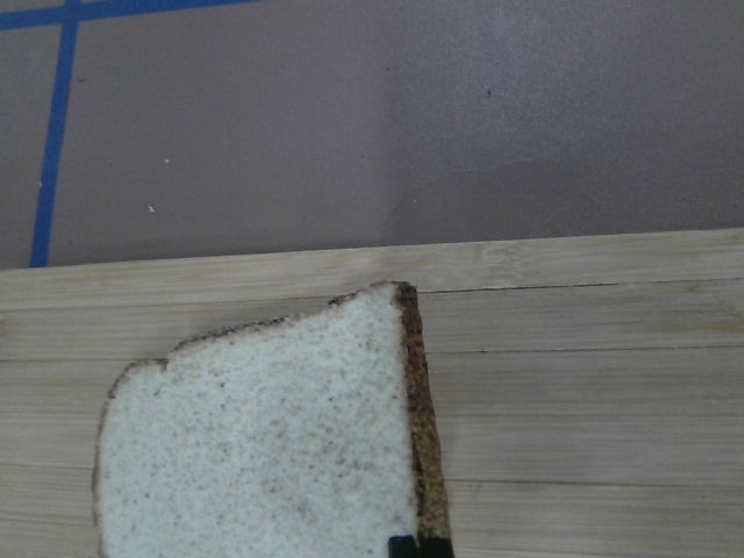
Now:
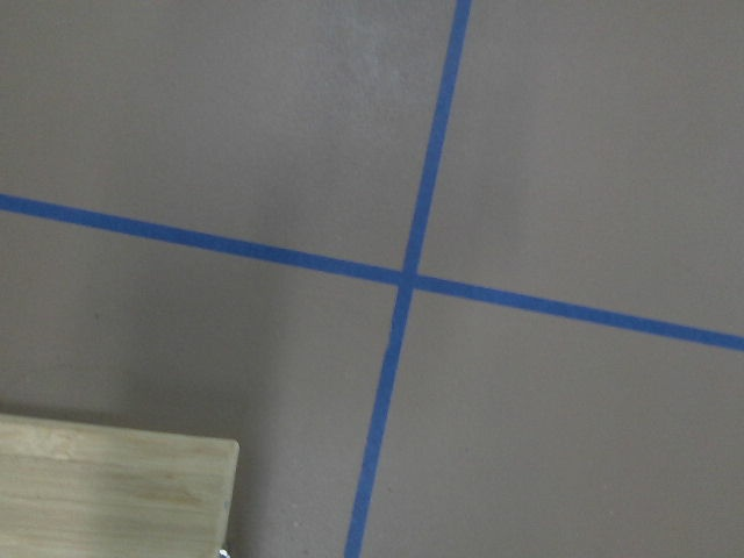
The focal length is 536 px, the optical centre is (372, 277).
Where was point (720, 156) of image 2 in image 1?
out of view
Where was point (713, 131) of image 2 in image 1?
out of view
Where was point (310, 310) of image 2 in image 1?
out of view
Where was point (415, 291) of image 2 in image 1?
out of view
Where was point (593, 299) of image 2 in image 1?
out of view
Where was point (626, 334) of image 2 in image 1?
out of view
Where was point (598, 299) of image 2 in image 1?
out of view
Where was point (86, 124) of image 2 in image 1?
out of view
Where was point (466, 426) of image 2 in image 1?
out of view
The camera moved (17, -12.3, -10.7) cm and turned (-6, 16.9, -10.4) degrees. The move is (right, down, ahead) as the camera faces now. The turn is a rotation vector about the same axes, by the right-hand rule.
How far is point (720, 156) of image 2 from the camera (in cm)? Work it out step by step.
In image 1: out of view, so can't triangulate
Depth by eye ≈ 39.0 cm
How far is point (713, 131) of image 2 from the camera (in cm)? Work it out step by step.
In image 1: out of view, so can't triangulate
Depth by eye ≈ 39.0 cm
